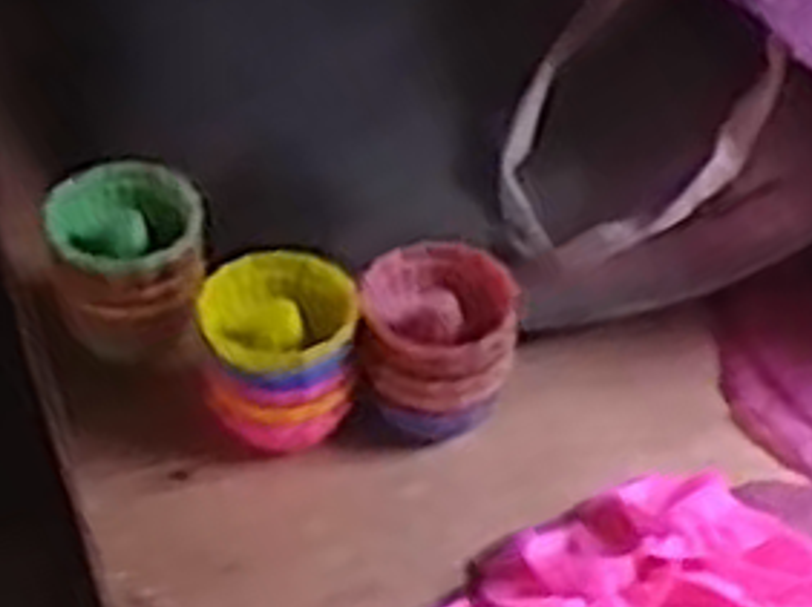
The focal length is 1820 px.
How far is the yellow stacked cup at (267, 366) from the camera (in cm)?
75.0
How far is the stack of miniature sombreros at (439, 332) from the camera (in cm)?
75.9
